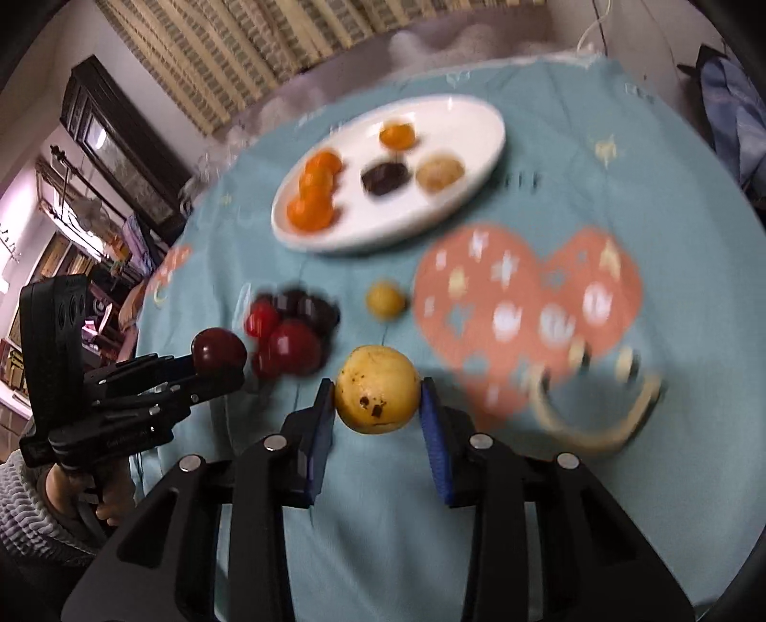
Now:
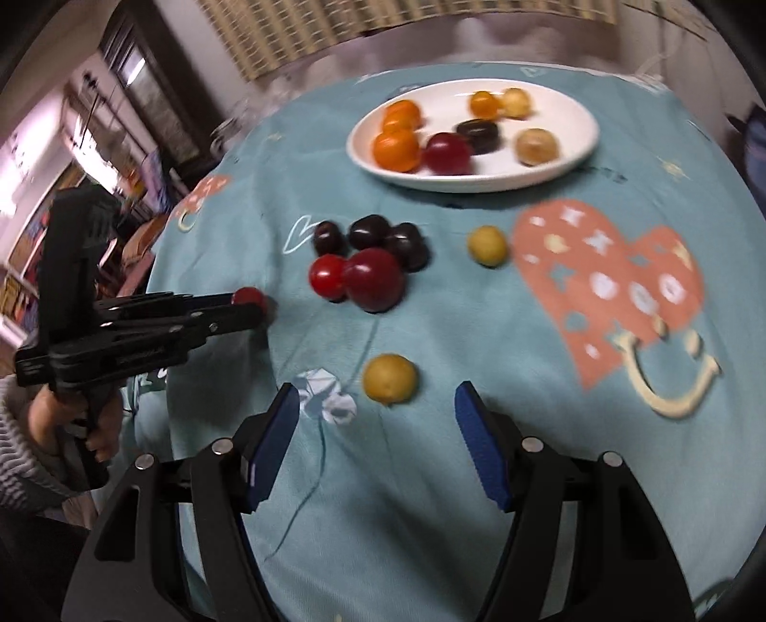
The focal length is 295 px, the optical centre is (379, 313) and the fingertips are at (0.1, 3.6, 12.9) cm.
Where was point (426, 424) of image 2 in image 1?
[338, 482]
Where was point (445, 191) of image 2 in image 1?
[349, 248]
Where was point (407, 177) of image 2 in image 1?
[315, 242]
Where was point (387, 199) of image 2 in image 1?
[308, 261]
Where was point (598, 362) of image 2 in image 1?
[500, 406]
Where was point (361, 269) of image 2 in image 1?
[281, 344]
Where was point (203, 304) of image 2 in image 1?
[180, 374]
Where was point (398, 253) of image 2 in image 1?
[310, 323]
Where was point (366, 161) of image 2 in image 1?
[282, 229]
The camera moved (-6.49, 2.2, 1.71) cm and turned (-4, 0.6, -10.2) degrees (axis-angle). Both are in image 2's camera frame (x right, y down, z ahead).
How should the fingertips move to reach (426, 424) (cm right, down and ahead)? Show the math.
In image 1: (338, 482)
Lens distortion: too large to triangulate
Depth ≈ 14.3 cm
Right of the camera ≈ 2.4 cm
Down from the camera ≈ 5.8 cm
Offset = (right, down, depth) − fingertips = (2.4, 5.8, 14.3) − (0.1, 3.6, 12.9) = (2.3, 2.2, 1.4) cm
Between the fingers? no
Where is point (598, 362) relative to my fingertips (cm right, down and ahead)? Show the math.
In image 1: (500, 406)
Lens distortion: too large to triangulate
Depth ≈ 12.3 cm
Right of the camera ≈ 11.6 cm
Down from the camera ≈ 2.6 cm
Offset = (right, down, depth) − fingertips = (11.6, 2.6, 12.3) − (0.1, 3.6, 12.9) = (11.5, -1.0, -0.6) cm
Between the fingers? no
